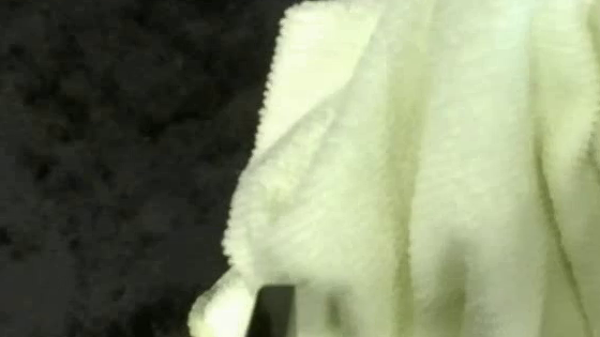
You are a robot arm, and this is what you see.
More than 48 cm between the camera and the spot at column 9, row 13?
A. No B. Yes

A

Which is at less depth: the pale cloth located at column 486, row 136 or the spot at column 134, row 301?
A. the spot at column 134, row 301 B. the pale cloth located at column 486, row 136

B

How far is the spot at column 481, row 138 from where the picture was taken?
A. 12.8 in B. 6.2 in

B

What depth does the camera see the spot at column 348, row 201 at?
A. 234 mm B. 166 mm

B

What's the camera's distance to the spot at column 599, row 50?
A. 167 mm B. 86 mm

A

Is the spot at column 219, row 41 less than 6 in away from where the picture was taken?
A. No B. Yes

A

